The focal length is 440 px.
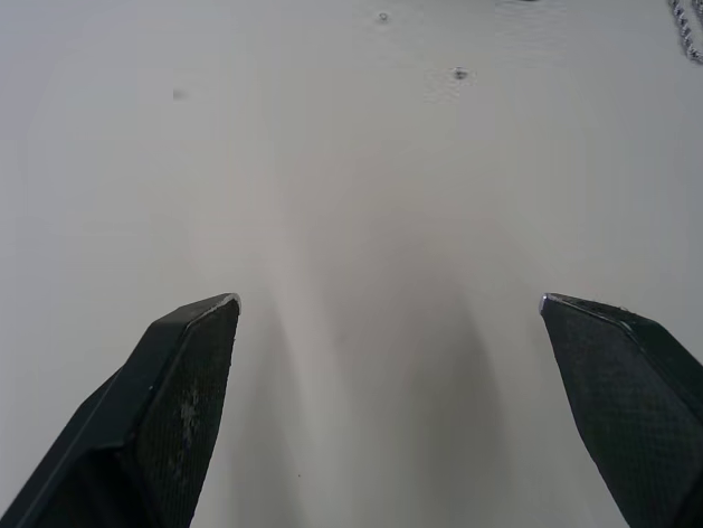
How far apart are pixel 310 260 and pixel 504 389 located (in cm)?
6.8

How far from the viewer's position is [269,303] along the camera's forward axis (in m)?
0.134

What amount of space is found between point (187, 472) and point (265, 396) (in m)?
0.056

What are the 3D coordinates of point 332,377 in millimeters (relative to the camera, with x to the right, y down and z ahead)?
(-5, 32, 124)

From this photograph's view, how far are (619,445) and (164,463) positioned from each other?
0.071 metres

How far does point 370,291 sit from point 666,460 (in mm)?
84

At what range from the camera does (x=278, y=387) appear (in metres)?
0.124

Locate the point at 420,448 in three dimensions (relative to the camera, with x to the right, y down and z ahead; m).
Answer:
(0.018, 0.048, 0.115)

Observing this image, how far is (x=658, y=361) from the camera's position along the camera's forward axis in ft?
0.212

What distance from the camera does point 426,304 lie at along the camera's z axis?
13.0 cm

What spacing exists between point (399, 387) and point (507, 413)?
0.095 ft

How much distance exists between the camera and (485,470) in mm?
109

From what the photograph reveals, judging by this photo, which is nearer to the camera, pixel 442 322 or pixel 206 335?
pixel 206 335

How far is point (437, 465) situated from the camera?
0.112 m

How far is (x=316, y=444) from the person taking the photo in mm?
118

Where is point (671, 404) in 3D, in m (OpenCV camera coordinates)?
(0.045, 0.020, 0.060)

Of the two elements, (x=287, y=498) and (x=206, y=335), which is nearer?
(x=206, y=335)

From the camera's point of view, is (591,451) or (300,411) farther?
(300,411)

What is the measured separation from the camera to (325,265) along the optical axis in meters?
0.137

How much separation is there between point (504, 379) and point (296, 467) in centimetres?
6.0

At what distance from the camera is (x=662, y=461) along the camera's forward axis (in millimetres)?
62
